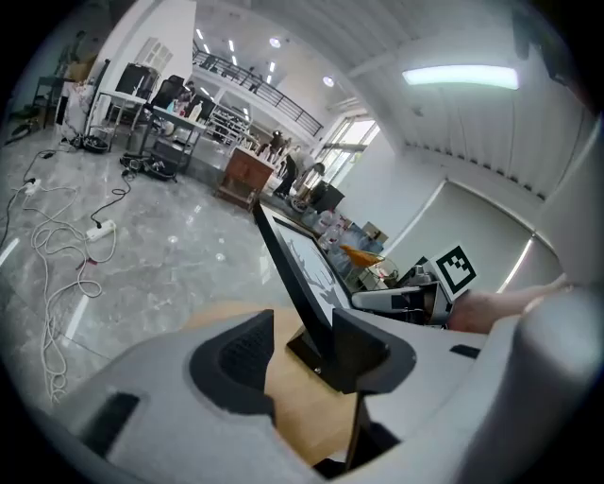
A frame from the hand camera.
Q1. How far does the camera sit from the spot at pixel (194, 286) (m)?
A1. 0.75

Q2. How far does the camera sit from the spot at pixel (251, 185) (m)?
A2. 1.87

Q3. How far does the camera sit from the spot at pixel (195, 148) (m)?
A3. 2.10

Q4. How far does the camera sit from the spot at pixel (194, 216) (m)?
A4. 1.25

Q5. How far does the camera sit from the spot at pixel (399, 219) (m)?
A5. 2.19

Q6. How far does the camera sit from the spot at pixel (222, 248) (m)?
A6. 1.18

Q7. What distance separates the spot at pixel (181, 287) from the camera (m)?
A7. 0.68

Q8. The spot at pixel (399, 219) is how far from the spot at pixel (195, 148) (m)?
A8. 4.02

